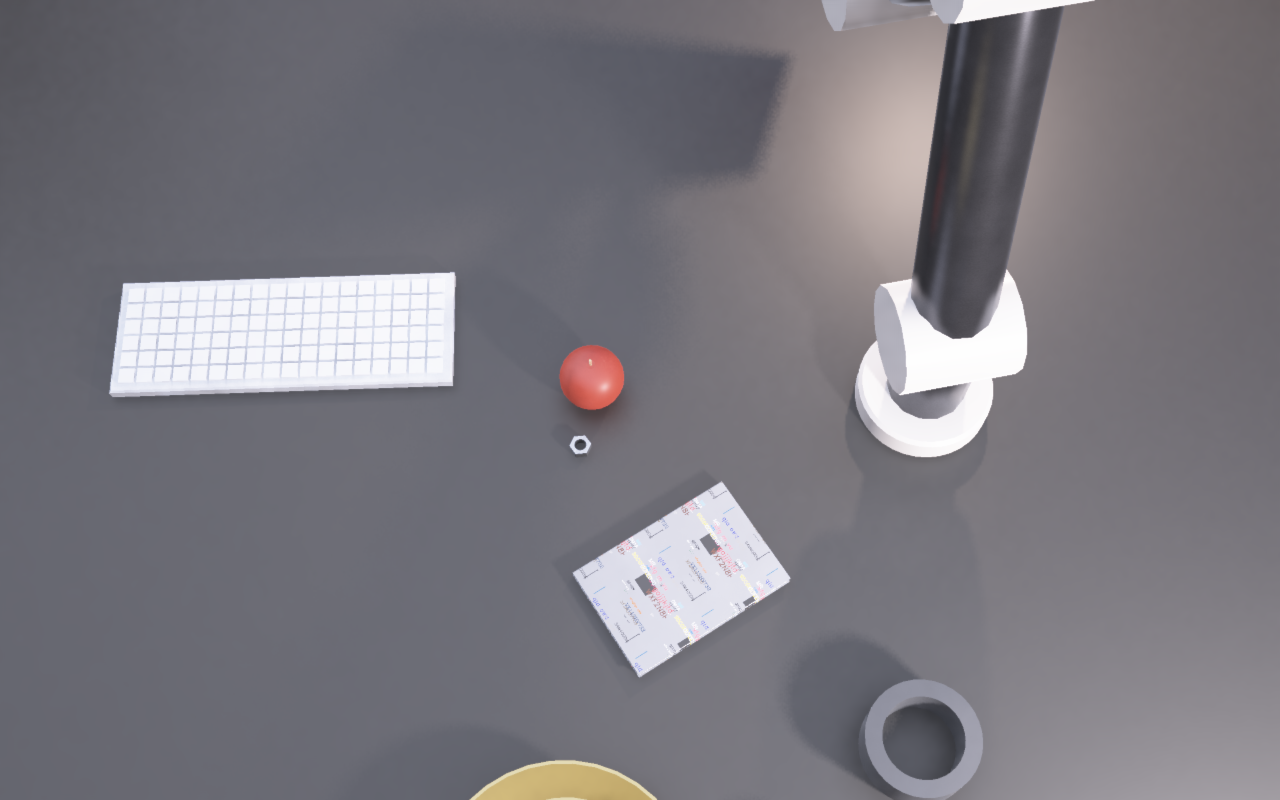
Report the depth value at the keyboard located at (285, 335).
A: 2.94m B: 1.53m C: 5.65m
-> B
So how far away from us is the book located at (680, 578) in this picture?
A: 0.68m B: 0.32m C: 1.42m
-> C
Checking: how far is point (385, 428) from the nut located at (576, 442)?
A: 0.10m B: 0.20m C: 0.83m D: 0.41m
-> B
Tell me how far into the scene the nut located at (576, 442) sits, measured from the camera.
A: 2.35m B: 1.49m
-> B
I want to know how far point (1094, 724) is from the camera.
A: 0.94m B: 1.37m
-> B
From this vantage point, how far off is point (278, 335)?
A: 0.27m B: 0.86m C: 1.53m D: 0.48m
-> C
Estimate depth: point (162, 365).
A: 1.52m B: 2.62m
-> A
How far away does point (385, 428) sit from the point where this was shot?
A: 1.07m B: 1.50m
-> B
